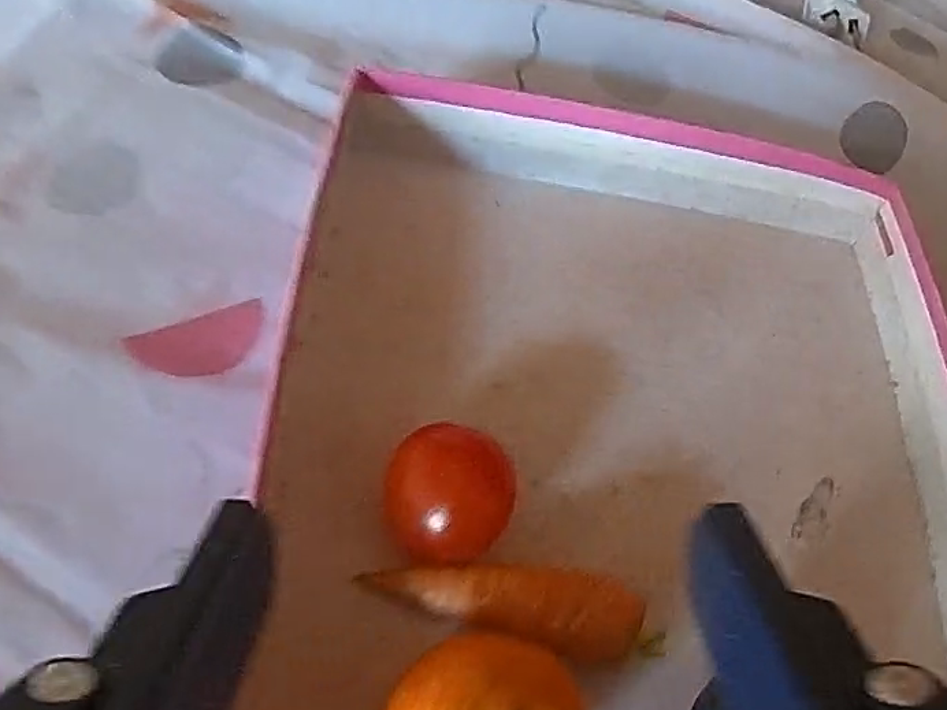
Operator: Working up from the photo's lower edge, would the tomato located at (450, 479) be met sooner than the carrot?
Robot: No.
Operator: If you read the image row by row starting at the top edge, which of the tomato located at (450, 479) or the carrot comes up first?
Robot: The tomato.
